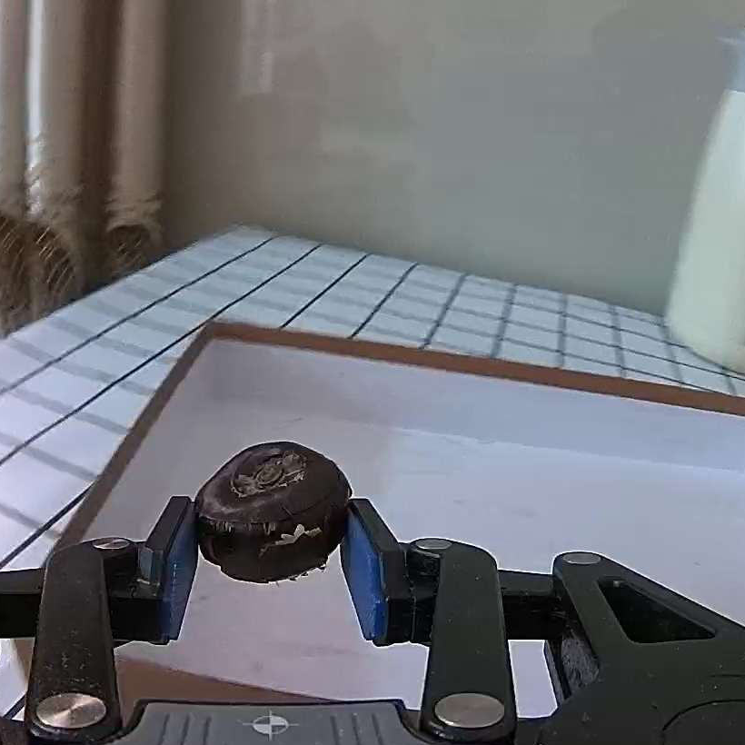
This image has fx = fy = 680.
I need the width of the dark brown round fruit. (in centimeters) 3.0
Length of the straight line joining the dark brown round fruit at (x=273, y=509) and the white tray at (x=703, y=492), in centimeters? 28.6
What's nearer the camera in this picture, the white tray or the dark brown round fruit? dark brown round fruit
